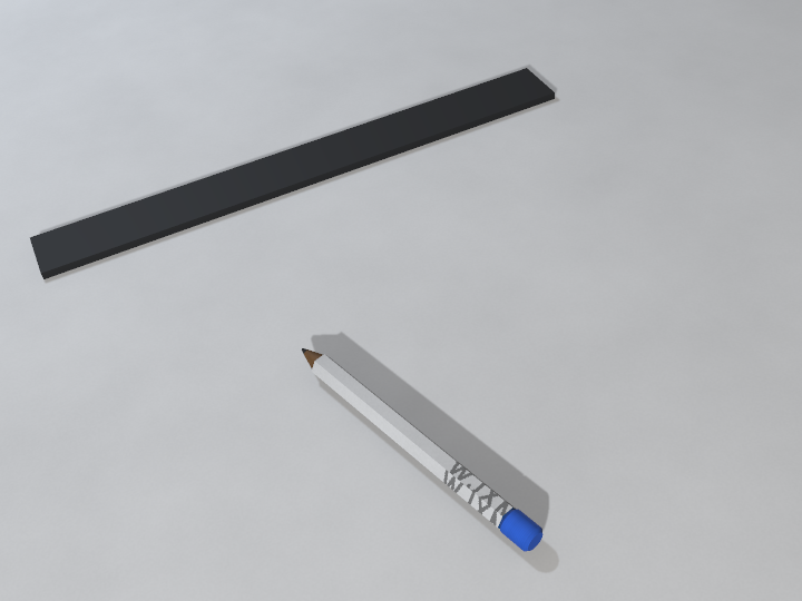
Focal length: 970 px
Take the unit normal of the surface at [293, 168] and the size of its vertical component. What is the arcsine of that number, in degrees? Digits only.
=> 90
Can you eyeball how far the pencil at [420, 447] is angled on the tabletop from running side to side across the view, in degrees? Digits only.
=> 47
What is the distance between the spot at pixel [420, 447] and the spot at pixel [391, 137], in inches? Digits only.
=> 6.3
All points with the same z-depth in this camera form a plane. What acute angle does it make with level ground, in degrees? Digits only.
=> 45
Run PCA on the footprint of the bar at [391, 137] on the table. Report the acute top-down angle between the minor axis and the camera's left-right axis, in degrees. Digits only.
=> 69
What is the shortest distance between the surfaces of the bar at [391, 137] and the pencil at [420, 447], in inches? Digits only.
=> 3.3
